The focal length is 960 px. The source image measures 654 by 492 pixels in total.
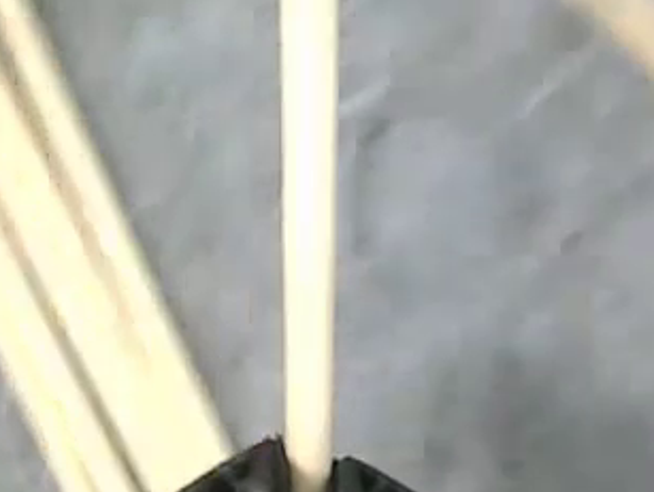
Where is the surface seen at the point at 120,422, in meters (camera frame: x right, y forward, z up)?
(-0.042, 0.197, -0.036)

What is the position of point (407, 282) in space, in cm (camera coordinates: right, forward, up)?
(1.7, 20.0, -0.8)

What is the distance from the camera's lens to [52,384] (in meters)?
0.195

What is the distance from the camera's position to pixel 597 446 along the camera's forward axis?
20.4 cm

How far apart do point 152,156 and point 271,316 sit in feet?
0.131

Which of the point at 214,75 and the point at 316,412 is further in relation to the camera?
the point at 214,75

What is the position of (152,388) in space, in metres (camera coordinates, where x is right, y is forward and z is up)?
(-0.036, 0.196, -0.029)

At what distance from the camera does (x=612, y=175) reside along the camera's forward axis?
20.3 cm

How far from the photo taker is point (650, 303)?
0.204 metres

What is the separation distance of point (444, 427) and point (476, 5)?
88 mm

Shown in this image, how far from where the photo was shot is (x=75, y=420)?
19.6 cm

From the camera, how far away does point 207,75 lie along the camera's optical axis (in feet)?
0.641

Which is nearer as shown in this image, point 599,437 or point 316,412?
point 316,412

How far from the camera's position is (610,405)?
204 mm

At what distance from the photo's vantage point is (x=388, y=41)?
19.8 centimetres

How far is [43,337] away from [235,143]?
0.055m

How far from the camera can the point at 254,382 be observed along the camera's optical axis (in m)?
0.200

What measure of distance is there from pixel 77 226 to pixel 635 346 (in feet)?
0.391

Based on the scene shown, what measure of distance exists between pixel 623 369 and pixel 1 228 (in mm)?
132

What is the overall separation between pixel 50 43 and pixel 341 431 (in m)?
0.097
